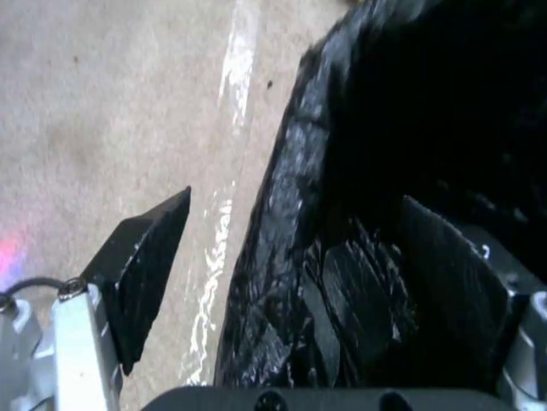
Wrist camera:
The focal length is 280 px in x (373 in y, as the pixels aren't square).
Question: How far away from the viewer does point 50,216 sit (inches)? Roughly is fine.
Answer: 14in.

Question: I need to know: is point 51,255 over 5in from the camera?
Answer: Yep.

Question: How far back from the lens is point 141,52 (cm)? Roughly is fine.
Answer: 41cm.

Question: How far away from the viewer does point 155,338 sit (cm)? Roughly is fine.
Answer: 34cm.

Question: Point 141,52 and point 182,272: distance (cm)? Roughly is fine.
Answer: 25cm.

